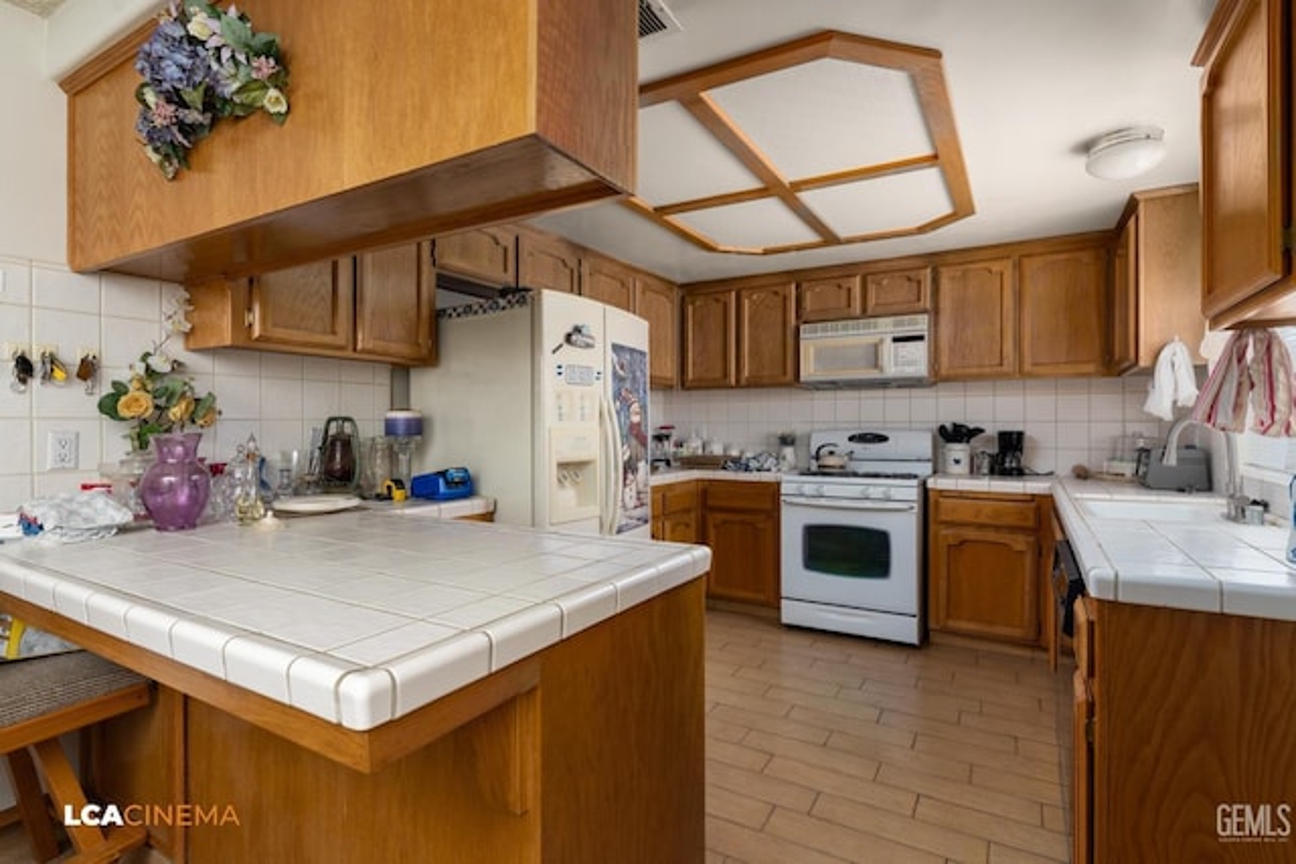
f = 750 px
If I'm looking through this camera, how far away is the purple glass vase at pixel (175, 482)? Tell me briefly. I'd say 2.00 meters.
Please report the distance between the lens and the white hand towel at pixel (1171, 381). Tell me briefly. I'd estimate 2.96 meters.
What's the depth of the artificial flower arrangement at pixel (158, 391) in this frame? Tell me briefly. 2.27 meters or so.
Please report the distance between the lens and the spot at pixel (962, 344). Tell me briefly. Around 3.89 meters.
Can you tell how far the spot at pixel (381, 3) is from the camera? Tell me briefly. Around 1.52 meters.
